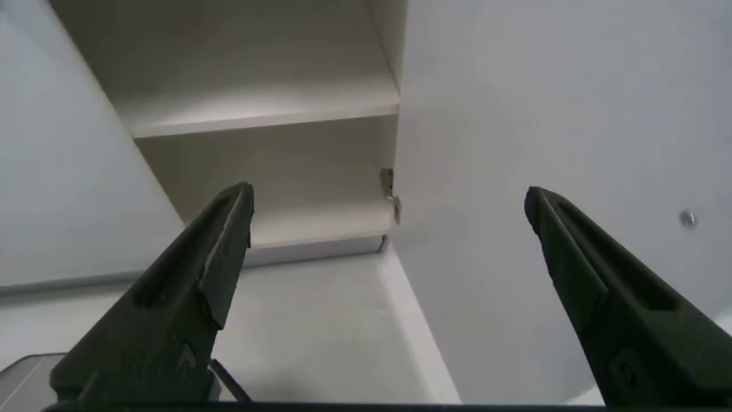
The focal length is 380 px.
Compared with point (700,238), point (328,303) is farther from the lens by 56.9 cm.
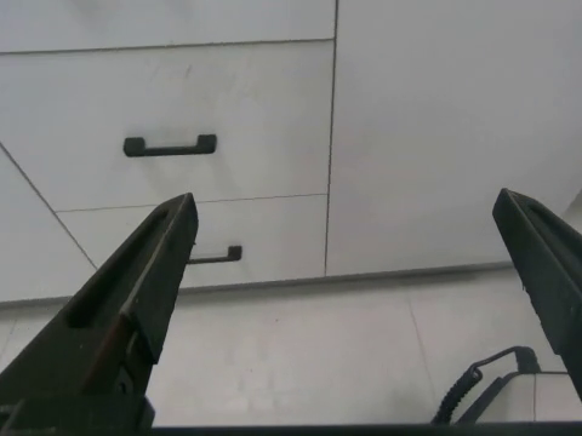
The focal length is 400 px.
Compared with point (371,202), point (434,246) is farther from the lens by 9.4 cm.
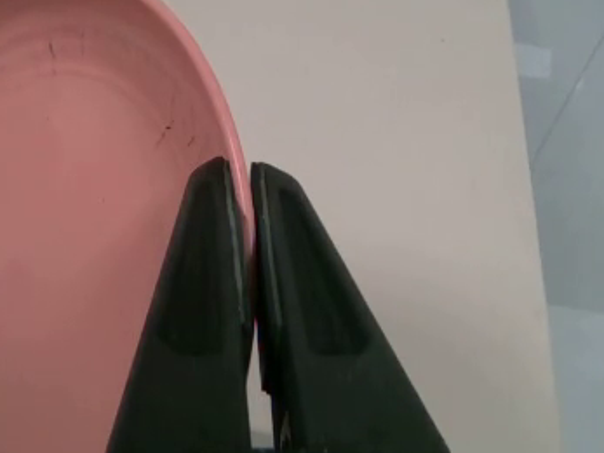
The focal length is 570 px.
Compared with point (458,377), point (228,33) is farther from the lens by 19.3 cm.
